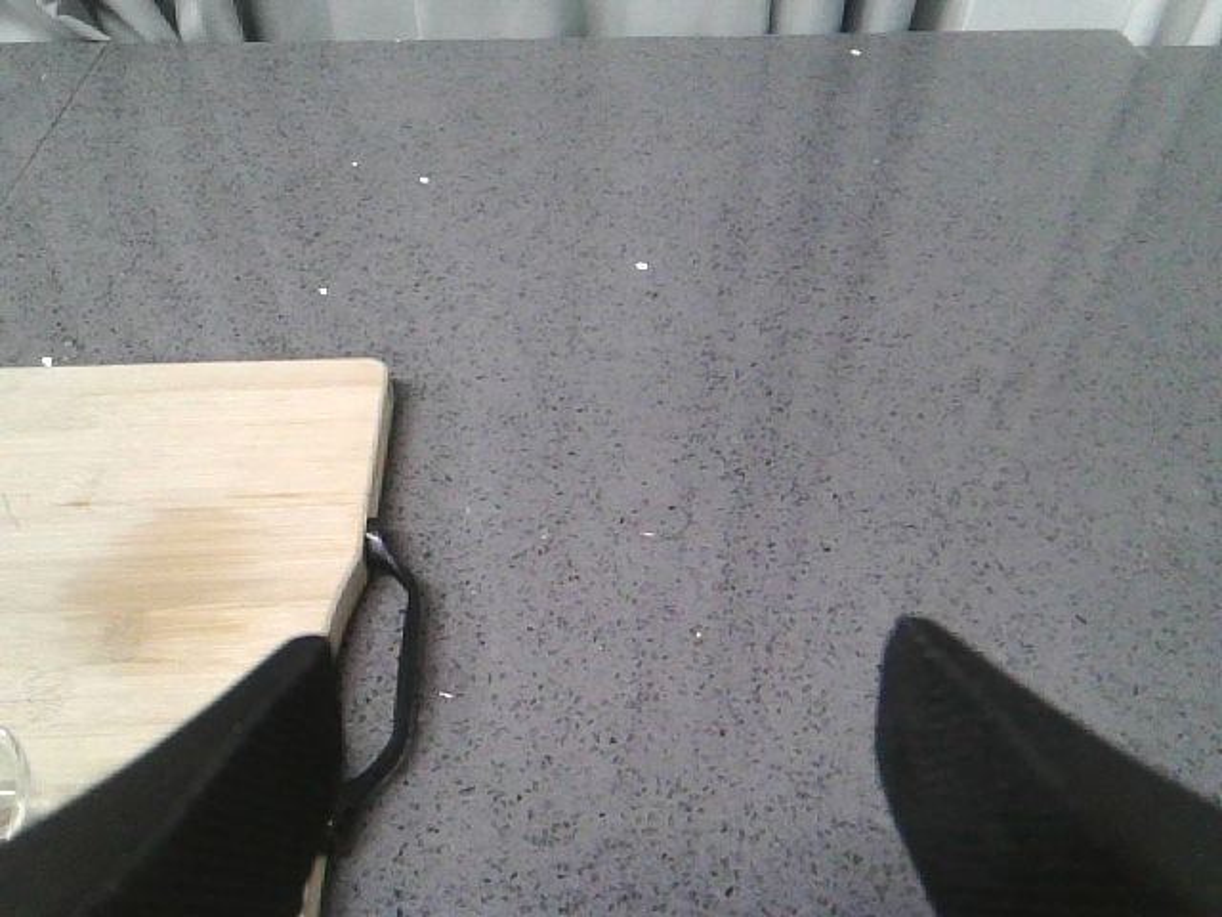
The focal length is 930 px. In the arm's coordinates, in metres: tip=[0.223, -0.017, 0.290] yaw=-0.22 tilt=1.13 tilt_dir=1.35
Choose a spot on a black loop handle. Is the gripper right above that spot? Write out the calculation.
Black loop handle: at (392, 669)
Going straight down, the gripper lands: below the image
Gap right in the image ≈ -0.078 m
Gap up in the image ≈ 0.107 m
Image right, in the arm's axes = (cos(yaw), sin(yaw)) = (cos(-0.22), sin(-0.22)) = (0.976, -0.218)
Image up, in the arm's axes = (-sin(yaw), cos(yaw)) = (0.218, 0.976)
Move = gap right × image right + gap up × image up = -0.078 × (0.976, -0.218) + 0.107 × (0.218, 0.976) = (-0.053, 0.121) m
Target = tip + move = (0.223, -0.017) + (-0.053, 0.121) = (0.170, 0.104) m
Distance to move = √((-0.053)² + 0.121²) = 0.132 m
Lined up (within 0.02 m)? 0.132 ≥ 0.02, so no
